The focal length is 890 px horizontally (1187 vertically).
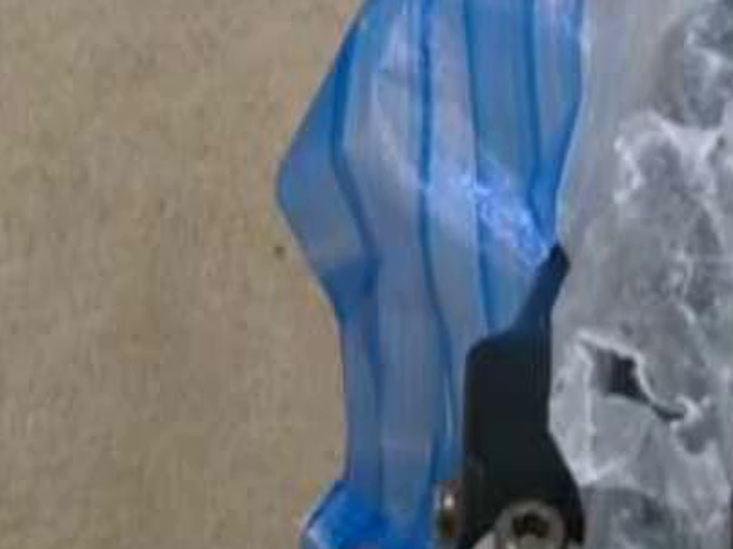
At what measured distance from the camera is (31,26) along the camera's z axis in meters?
0.596

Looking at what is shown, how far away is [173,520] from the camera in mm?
485

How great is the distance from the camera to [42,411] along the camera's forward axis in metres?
0.501

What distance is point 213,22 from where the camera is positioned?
0.613 meters

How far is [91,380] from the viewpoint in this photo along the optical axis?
510 mm

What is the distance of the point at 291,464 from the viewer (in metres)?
0.502

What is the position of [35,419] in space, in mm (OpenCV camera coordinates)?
(-172, 58, 499)

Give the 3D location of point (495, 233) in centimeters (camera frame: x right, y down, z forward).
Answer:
(2.3, -0.5, 15.1)

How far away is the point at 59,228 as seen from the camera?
21.44 inches

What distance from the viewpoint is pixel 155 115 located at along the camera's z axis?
581 mm

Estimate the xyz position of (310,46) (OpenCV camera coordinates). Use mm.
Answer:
(-34, -114, 612)

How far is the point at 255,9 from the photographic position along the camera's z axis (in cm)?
62.2
